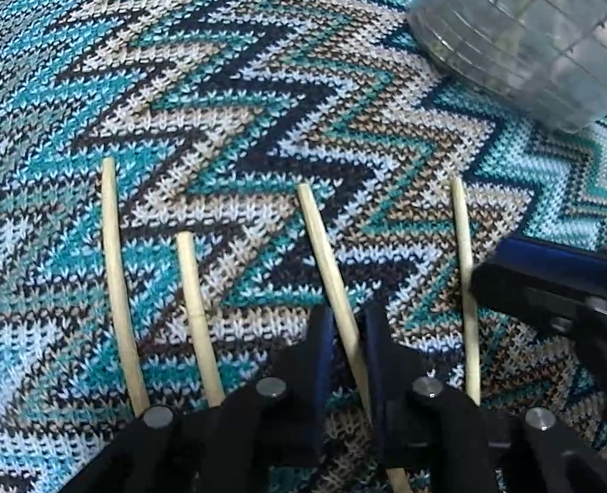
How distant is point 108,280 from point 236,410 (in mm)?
63

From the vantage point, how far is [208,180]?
0.416 feet

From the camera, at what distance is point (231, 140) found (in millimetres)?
133

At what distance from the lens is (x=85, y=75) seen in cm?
12.6

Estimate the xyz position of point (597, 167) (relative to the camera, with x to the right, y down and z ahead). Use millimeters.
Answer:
(200, -52, 188)

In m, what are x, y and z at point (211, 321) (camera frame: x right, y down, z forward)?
(-0.030, 0.024, 0.116)

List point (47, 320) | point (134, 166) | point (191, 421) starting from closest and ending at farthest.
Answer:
point (191, 421) < point (47, 320) < point (134, 166)

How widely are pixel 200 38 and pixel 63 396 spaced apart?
15.2 centimetres

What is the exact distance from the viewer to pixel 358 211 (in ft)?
0.45

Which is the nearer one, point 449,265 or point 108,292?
point 108,292

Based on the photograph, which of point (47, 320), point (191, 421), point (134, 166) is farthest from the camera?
point (134, 166)

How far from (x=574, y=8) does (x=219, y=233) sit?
0.581 ft

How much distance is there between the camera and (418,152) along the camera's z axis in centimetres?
15.1

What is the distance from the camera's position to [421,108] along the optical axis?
15.9cm

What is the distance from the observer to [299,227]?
130mm

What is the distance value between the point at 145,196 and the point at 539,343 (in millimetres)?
176

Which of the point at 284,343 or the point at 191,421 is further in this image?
the point at 284,343

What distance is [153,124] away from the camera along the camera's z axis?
12.7cm

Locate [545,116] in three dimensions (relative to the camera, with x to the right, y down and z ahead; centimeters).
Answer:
(14.2, -7.6, 17.4)

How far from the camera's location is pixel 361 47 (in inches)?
6.31

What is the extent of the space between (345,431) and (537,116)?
0.20 m

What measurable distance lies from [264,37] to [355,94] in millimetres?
51

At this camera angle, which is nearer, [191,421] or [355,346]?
[191,421]
